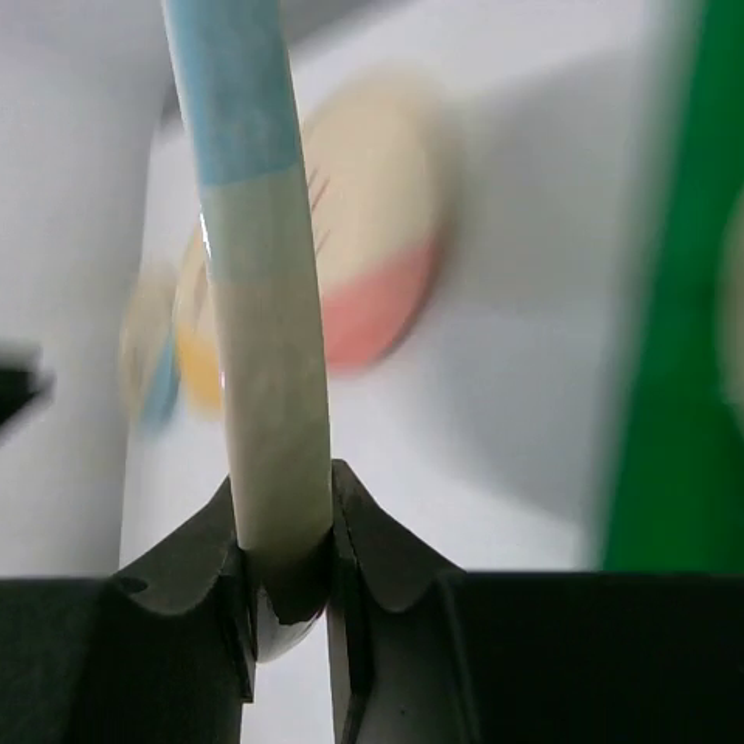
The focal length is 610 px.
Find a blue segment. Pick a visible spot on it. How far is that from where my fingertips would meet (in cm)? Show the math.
Where the fingertips would meet: at (292, 468), depth ≈ 14.9 cm
Blue segment: at (228, 47), depth ≈ 7.7 cm
Ahead = object depth − fingertip depth = 7.7 − 14.9 = -7.2 cm
Right of the fingertips ≈ -0.7 cm
Down from the fingertips ≈ -6.4 cm
Straight-line distance = √(ahead² + right² + down²) = √((-7.2)² + (-0.7)² + (-6.4)²) = 9.7 cm
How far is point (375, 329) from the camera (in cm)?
41.2
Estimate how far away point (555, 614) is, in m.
0.033
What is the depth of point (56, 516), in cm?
92.3
